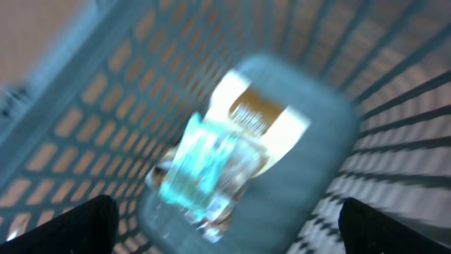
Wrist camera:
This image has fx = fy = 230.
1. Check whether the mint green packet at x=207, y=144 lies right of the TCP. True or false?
false
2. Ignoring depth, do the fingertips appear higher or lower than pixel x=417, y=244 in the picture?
higher
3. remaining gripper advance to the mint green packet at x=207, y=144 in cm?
22.1
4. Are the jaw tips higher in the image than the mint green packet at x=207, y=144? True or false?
false
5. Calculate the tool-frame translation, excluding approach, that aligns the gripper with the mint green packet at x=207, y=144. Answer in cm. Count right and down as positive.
-2.7, 9.9
